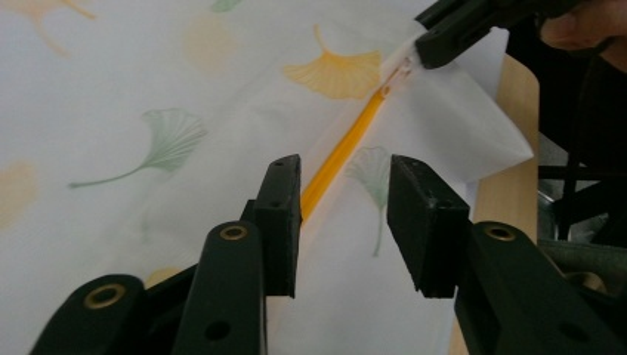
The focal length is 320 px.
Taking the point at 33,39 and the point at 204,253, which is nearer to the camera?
the point at 204,253

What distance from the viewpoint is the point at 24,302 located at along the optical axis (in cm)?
11.7

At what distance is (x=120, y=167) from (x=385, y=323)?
0.487 ft

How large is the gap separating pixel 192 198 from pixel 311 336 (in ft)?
0.277

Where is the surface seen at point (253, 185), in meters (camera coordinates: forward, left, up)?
(0.168, 0.031, -0.004)

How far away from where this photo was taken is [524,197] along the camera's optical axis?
26.8 centimetres

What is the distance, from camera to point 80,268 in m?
0.127

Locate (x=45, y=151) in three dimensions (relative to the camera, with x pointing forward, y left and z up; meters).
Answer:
(0.143, 0.120, 0.012)

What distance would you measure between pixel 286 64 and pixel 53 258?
164mm

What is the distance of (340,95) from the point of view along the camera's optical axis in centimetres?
21.6

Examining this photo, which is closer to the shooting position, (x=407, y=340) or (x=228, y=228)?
(x=228, y=228)

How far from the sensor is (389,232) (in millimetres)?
183

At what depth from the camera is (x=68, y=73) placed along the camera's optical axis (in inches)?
6.41

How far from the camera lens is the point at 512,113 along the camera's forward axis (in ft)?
1.111

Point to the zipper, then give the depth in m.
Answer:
(336, 157), 0.194 m

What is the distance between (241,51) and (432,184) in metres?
0.169

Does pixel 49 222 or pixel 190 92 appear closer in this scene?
pixel 49 222

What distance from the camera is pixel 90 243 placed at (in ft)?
0.435
